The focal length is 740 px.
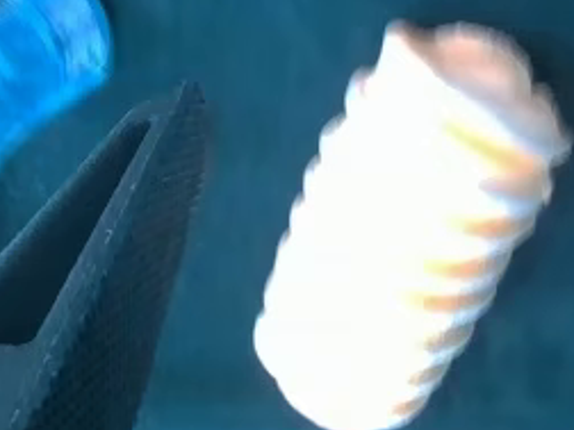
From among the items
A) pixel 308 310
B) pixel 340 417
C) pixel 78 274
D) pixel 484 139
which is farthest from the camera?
pixel 340 417

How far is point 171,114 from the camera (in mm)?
114

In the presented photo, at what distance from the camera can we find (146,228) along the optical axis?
0.107m

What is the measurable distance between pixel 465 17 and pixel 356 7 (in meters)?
0.029

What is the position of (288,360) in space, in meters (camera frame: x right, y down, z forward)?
(0.002, 0.045, 0.240)

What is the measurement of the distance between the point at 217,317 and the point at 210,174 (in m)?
0.066

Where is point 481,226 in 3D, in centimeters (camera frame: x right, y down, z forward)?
(4.9, 0.3, 18.1)

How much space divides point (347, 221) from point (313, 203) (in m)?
0.015

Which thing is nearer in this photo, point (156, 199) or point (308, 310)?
point (156, 199)

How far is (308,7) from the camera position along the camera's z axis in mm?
197

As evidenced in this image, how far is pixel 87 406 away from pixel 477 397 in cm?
20.4

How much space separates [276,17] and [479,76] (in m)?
0.061

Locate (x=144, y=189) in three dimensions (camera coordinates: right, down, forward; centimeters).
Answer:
(-1.9, -0.4, 10.6)

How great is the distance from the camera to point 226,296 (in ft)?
0.919

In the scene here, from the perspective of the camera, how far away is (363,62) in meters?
0.202

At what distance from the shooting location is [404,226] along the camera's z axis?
186mm

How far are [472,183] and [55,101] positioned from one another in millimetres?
116

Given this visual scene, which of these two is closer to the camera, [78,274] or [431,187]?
[78,274]

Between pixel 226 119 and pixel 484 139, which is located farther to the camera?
pixel 226 119

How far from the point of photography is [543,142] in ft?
0.569

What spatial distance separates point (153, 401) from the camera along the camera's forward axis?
335 millimetres

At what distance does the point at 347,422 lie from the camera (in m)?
0.244

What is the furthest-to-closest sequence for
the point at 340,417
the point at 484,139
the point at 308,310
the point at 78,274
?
1. the point at 340,417
2. the point at 308,310
3. the point at 484,139
4. the point at 78,274
